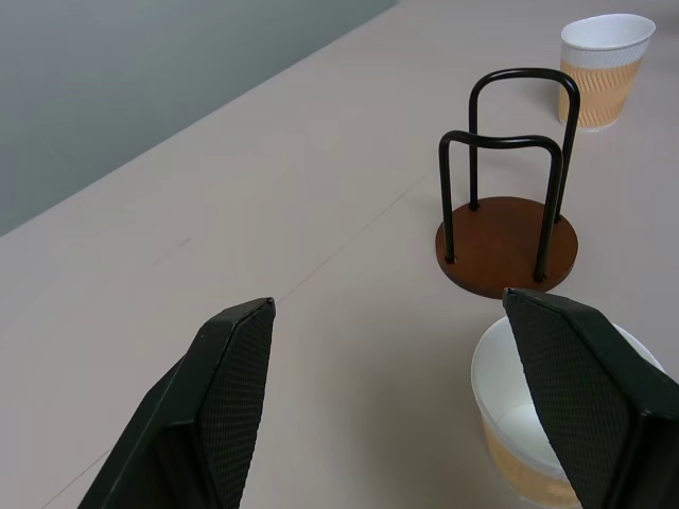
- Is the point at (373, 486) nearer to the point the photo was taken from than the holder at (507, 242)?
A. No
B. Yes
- B
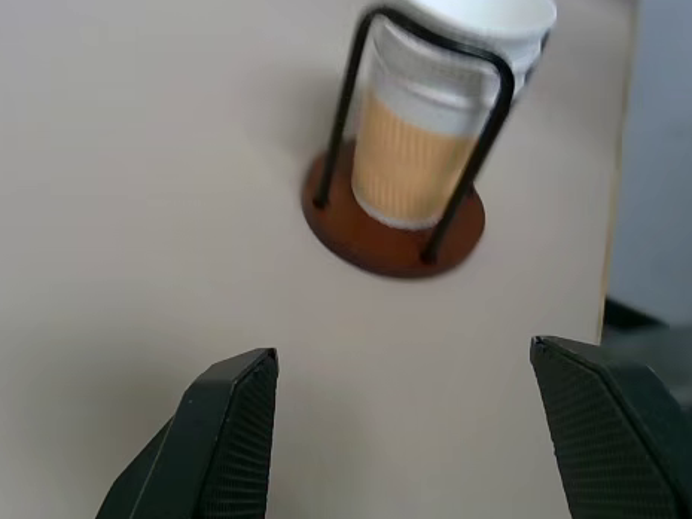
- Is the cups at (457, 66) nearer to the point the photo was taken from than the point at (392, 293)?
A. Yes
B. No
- A
